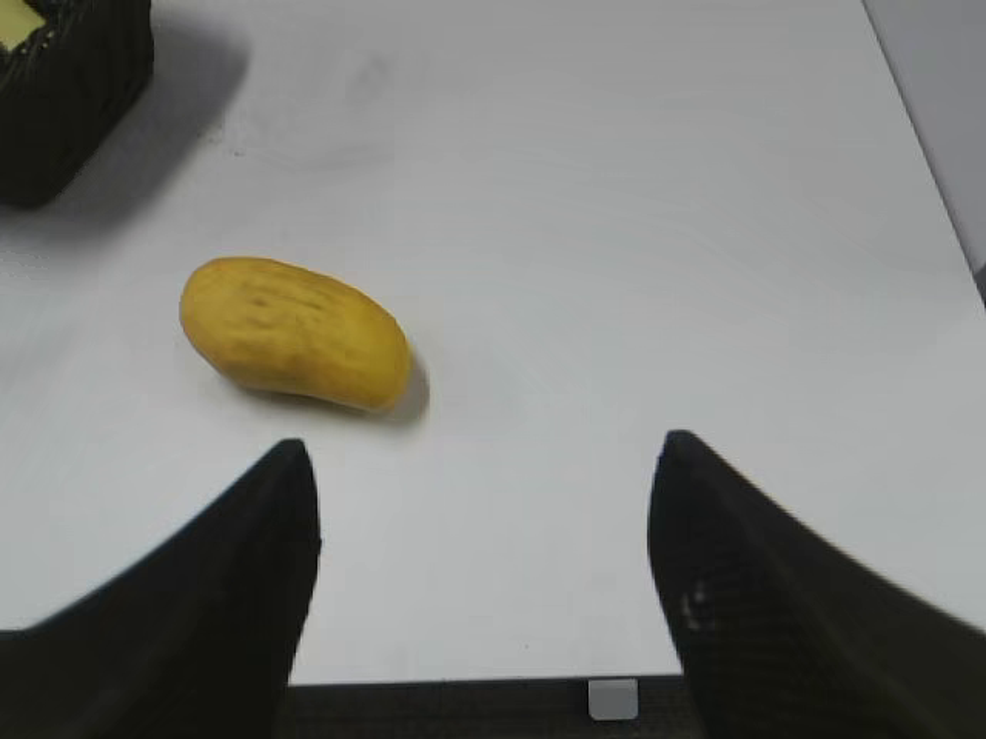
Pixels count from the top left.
- Give the straight-line distance between the basket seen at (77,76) and the tool tip. A rough figure will do.
- Approx. 15 inches.
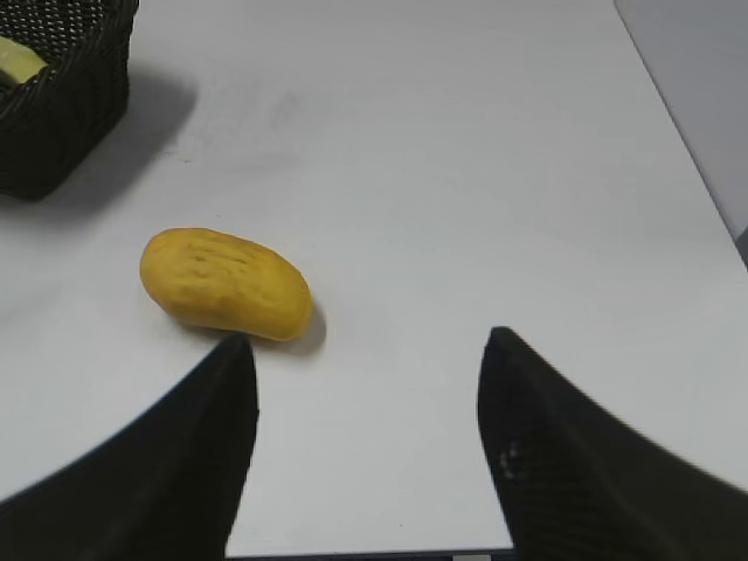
- Give the straight-line distance between the basket seen at (55,116) and the tool tip. A rough figure will do.
- Approx. 15 inches.
